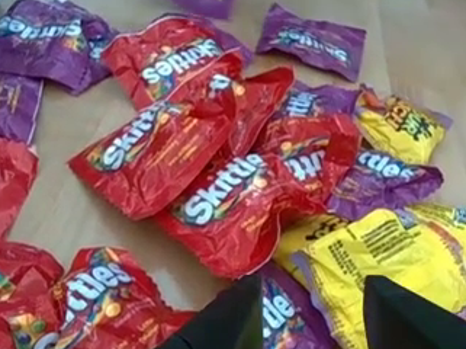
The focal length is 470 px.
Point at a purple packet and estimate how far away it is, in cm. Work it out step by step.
Position in the image: (324, 42)
Edges: (264, 27), (361, 56)
Apparent span = sqrt((361 - 264)^2 + (56 - 27)^2) = 101 px
Physical span ≈ 8.4 cm
Depth = focal length * physical span / apparent span = 470 * 8.4 / 101 = 39.1 cm
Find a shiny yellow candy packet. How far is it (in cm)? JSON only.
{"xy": [401, 249], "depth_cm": 21.0}
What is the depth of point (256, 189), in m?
0.222
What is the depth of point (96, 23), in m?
0.317
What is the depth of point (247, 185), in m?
0.223
